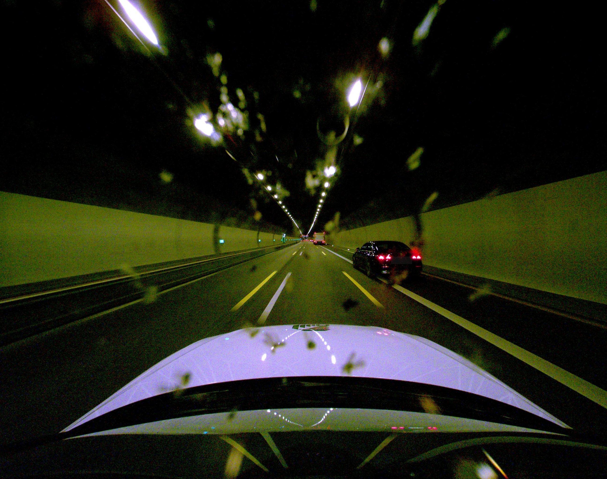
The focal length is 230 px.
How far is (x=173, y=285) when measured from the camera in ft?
24.9

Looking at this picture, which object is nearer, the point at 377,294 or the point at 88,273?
the point at 377,294

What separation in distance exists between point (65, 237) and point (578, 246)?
56.4 feet

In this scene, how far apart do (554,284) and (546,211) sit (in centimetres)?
203

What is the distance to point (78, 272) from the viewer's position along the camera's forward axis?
9582 millimetres

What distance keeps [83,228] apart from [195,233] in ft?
32.3

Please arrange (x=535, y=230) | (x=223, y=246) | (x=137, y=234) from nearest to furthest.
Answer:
1. (x=535, y=230)
2. (x=137, y=234)
3. (x=223, y=246)

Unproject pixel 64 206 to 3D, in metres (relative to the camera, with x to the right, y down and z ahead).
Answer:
(-9.78, -1.26, 9.15)

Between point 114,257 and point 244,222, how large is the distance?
70.3 feet

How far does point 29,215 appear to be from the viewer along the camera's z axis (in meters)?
8.06

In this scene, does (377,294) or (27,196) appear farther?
(27,196)

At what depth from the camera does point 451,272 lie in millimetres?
9656

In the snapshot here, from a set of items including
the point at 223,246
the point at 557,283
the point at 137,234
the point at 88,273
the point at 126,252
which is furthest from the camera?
the point at 223,246

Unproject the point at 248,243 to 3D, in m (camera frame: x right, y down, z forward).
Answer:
(-9.67, 0.84, 37.16)

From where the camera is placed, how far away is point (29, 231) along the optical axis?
8.12 metres

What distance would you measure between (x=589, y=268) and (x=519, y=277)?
1.79 m

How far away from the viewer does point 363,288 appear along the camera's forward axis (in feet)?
23.2

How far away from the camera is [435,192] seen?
1123 cm

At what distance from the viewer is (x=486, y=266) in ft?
28.2

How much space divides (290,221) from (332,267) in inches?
2355

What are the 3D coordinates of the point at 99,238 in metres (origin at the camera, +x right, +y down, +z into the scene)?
(-9.88, 0.00, 10.79)

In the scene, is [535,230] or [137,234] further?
[137,234]

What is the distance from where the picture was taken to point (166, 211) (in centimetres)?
1534
